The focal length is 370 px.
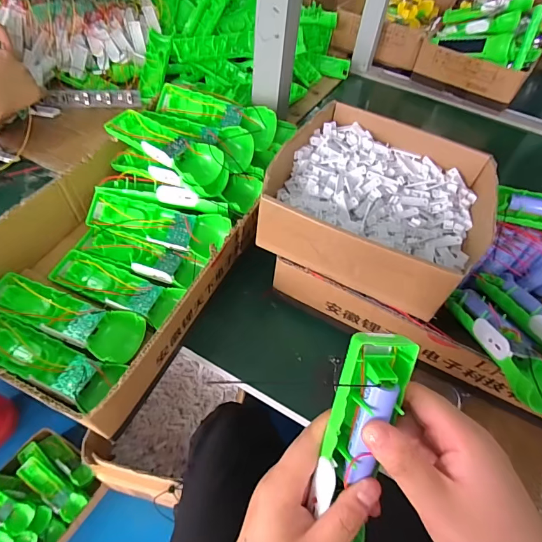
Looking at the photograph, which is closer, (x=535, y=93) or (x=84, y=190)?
(x=84, y=190)

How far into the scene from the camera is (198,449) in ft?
1.882

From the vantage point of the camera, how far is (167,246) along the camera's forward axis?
0.422 meters

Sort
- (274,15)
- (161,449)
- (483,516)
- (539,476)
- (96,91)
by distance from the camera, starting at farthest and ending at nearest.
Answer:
(161,449) > (96,91) > (274,15) > (539,476) > (483,516)

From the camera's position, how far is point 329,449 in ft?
0.736

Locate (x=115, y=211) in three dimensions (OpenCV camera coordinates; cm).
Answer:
(-17.8, -6.9, 43.1)

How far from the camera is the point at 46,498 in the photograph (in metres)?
0.833

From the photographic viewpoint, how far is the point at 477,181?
0.424m

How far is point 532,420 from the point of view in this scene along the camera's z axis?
0.373 metres

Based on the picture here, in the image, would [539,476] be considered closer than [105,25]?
Yes

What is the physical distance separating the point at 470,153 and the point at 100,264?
1.407 ft

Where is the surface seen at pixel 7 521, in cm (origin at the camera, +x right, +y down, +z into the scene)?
(-54.4, 51.7, 78.7)

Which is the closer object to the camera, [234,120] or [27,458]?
[234,120]

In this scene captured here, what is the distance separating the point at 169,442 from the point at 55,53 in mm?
866

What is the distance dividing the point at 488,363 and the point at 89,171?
473mm

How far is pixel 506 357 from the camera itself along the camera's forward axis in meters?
0.314

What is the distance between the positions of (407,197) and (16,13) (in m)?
0.712

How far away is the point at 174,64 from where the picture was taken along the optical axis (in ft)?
2.291

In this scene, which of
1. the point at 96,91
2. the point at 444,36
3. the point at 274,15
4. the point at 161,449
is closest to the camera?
the point at 274,15

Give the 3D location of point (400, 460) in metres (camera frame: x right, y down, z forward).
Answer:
(0.069, 0.100, 0.200)

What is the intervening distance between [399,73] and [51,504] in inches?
48.24

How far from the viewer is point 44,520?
83.5 cm

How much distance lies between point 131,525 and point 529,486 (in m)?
0.806
